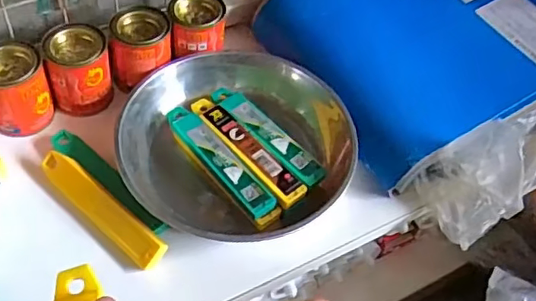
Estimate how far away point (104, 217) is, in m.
0.440
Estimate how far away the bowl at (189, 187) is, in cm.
48.9
